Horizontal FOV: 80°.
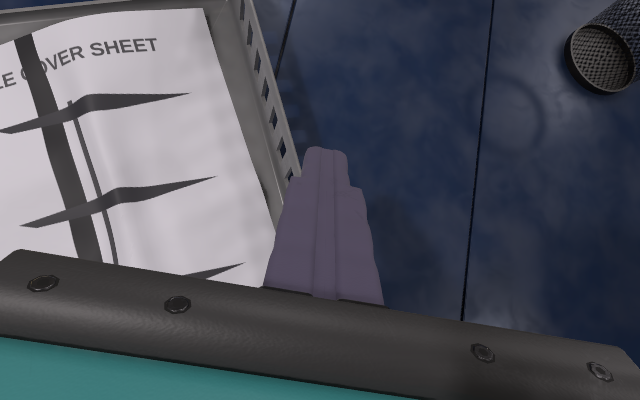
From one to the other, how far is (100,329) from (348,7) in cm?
37.9

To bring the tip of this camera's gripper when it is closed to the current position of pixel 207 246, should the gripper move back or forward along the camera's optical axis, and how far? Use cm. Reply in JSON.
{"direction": "forward", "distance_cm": 8.6}

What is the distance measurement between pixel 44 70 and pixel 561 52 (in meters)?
0.489

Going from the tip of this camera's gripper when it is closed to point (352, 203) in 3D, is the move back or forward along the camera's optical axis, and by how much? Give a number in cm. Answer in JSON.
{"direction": "back", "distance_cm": 6.1}

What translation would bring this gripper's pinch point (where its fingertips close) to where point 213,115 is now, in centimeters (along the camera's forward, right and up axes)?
(11.1, -9.0, 5.4)

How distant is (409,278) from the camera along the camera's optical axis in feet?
1.074

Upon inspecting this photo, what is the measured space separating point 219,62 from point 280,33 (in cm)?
6.5

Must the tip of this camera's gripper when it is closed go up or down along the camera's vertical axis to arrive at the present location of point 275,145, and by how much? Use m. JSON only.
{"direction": "up", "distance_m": 0.027}

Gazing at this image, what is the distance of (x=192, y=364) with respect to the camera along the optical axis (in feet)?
0.204

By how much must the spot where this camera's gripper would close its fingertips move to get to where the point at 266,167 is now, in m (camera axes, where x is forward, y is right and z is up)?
(0.111, -0.046, 0.010)

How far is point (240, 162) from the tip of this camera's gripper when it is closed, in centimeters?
12.7

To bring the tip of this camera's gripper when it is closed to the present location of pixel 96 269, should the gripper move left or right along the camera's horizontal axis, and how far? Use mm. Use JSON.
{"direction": "left", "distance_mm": 45}

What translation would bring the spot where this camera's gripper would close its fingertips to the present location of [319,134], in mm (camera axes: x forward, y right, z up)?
(131, -2, 41)

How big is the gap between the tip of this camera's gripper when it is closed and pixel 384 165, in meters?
0.149

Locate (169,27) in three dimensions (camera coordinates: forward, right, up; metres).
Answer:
(0.317, -0.124, 0.142)

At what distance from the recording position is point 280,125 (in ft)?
0.905

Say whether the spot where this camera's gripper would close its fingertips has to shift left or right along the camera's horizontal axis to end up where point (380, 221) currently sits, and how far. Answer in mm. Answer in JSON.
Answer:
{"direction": "right", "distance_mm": 51}

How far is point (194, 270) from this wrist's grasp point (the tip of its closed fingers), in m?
0.140

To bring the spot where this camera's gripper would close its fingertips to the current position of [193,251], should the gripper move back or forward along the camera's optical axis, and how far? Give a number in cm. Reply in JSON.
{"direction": "forward", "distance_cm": 8.1}

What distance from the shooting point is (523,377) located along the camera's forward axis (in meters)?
0.071
